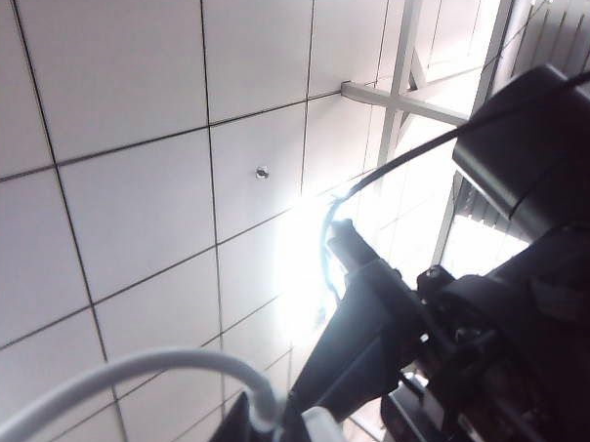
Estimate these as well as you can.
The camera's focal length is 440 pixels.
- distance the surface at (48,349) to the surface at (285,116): 1.3 meters
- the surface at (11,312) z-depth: 1.4 meters
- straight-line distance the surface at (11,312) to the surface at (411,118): 1.8 meters
